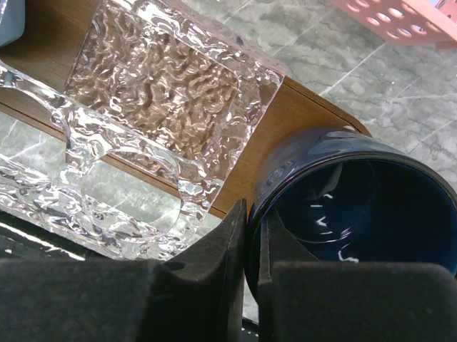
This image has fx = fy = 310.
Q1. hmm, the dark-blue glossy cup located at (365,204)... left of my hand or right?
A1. Right

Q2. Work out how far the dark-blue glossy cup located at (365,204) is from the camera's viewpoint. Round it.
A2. Approx. 7 in

